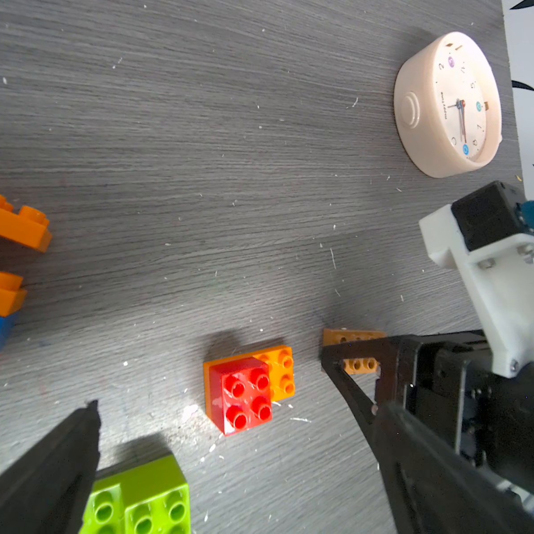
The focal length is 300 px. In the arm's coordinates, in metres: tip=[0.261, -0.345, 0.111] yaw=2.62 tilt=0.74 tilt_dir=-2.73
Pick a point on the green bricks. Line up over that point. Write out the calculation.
Green bricks: pixel (139, 499)
Going straight down, the gripper lands at: (154, 365)
Offset right in the picture ≈ -0.013 m
Offset up in the picture ≈ -0.052 m
Picture right, in the arm's axes = (cos(yaw), sin(yaw)) = (cos(2.62), sin(2.62)) = (-0.867, 0.498)
Picture up, in the arm's axes = (-sin(yaw), cos(yaw)) = (-0.498, -0.867)
Move = offset right * picture right + offset up * picture up = -0.013 * (-0.867, 0.498) + (-0.052) * (-0.498, -0.867) = (0.037, 0.039) m
Goal = tip + move = (0.261, -0.345) + (0.037, 0.039) = (0.298, -0.306) m
Distance to move = sqrt(0.037^2 + 0.039^2) = 0.054 m
Lined up already (within 0.02 m)? 0.054 >= 0.02, so no
